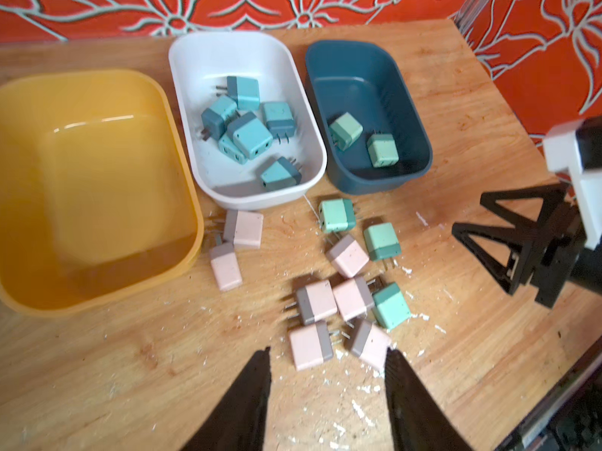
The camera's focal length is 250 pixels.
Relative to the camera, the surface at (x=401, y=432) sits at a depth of 8 centimetres.
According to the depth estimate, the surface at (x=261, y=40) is 38 centimetres from the camera.
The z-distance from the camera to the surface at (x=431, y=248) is 39 centimetres.
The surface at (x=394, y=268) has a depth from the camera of 37 centimetres.
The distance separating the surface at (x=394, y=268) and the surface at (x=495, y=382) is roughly 20 centimetres.
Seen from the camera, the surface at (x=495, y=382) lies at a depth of 34 centimetres.
